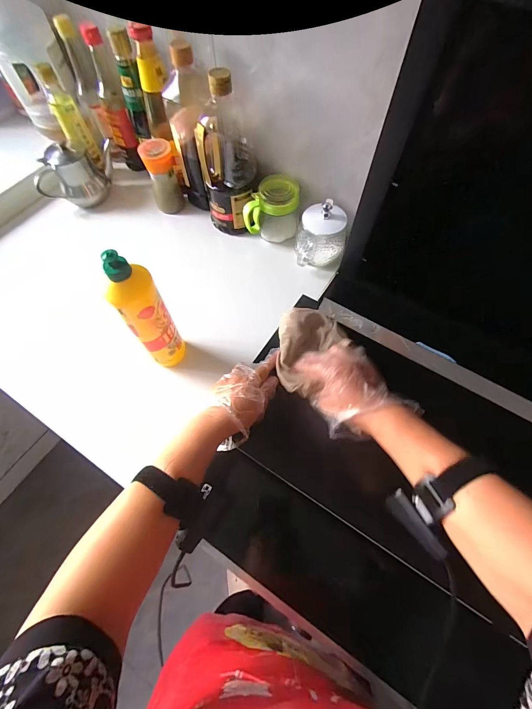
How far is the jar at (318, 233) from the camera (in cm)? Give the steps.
Opposite edges: (324, 200), (324, 267)
Actual span ≈ 12.9 cm
Span in pixels = 267 − 200 = 67 px
Focal length ≈ 310 px
Depth = focal length × actual span / span in pixels = 310 × 12.9 / 67 = 59.7 cm
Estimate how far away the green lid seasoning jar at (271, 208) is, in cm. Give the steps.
Opposite edges: (271, 175), (271, 243)
Actual span ≈ 13.6 cm
Span in pixels = 243 − 175 = 68 px
Depth = focal length × actual span / span in pixels = 310 × 13.6 / 68 = 62.0 cm
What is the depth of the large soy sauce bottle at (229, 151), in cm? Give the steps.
Opposite edges: (210, 68), (241, 234)
Actual span ≈ 31.3 cm
Span in pixels = √((241 − 210)² + (234 − 68)²) = 169 px
Depth = focal length × actual span / span in pixels = 310 × 31.3 / 169 = 57.4 cm
